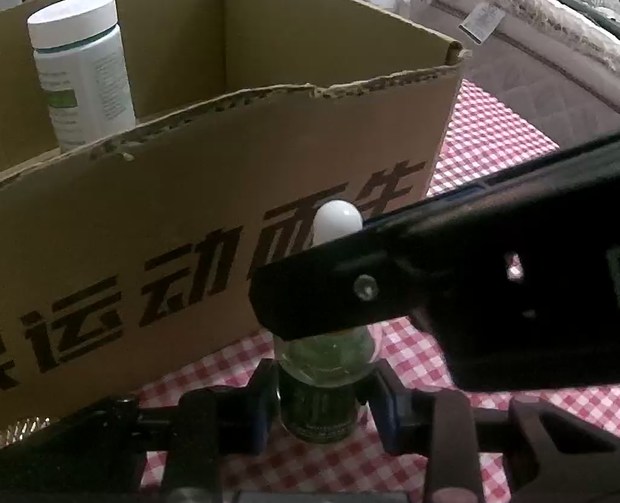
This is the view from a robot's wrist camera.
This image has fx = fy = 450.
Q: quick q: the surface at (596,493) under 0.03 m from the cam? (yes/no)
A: No.
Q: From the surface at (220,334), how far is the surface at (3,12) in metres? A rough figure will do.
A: 0.24 m.
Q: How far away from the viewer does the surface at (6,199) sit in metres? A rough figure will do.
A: 0.08 m.
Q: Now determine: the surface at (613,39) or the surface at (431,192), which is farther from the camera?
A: The surface at (613,39).
